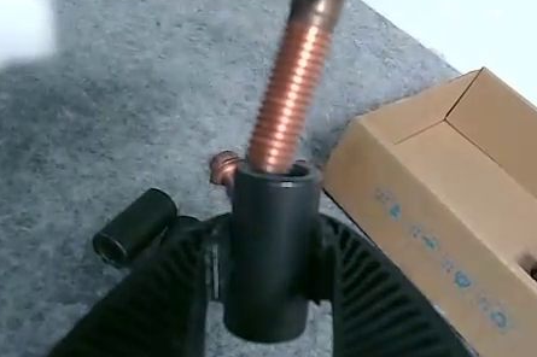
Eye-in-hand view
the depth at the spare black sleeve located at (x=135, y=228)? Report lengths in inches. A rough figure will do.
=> 9 inches.
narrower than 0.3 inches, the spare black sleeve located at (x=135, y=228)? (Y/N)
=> N.
